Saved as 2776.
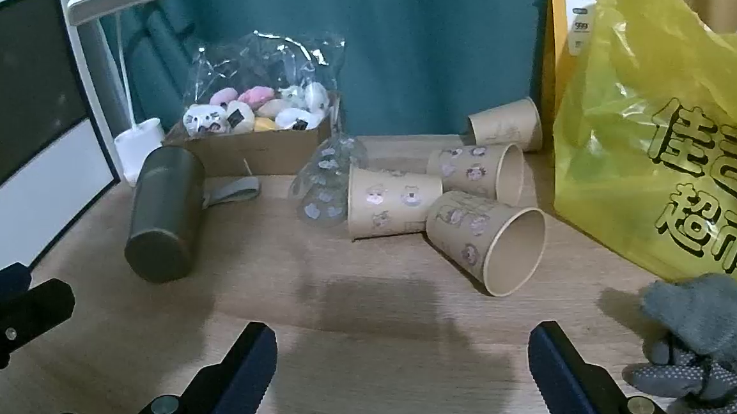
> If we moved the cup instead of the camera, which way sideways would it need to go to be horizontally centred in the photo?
left
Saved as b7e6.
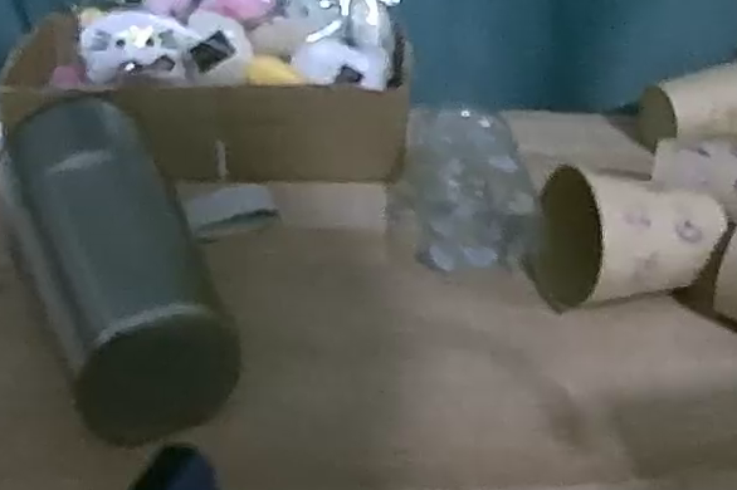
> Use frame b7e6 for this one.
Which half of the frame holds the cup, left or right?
right
